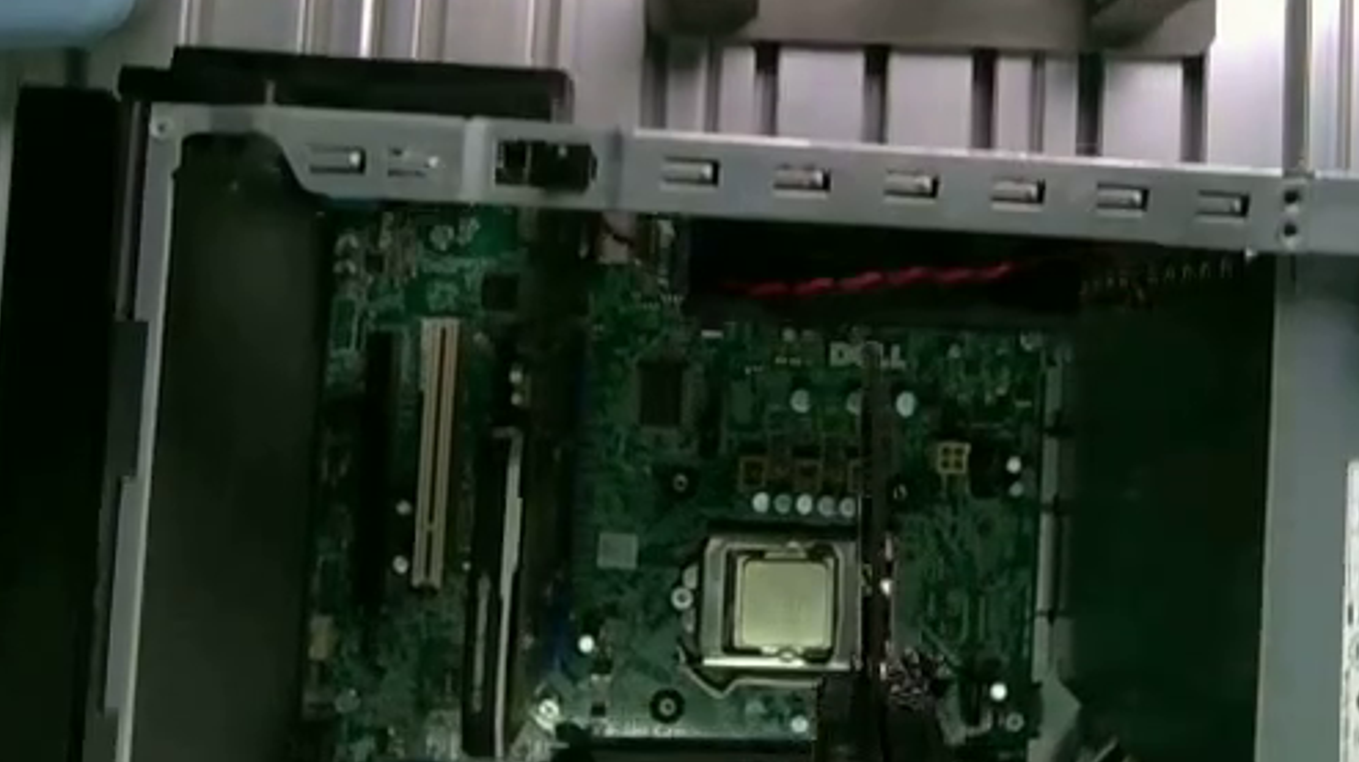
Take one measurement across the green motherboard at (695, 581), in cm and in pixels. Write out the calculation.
Physical span ≈ 24.4 cm
Opposite edges: (313, 556), (1035, 605)
Span in pixels = √((1035 − 313)² + (605 − 556)²) = 724 px
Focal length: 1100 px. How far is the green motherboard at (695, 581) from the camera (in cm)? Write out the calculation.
Distance = focal length × physical span ÷ span in pixels = 1100 × 24.4 ÷ 724 = 37.1 cm
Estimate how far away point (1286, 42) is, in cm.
40.6
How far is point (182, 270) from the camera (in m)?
0.224
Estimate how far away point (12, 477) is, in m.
0.205
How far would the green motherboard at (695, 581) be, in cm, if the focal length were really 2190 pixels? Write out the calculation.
Distance = focal length × physical span ÷ span in pixels = 2190 × 24.4 ÷ 724 = 73.8 cm
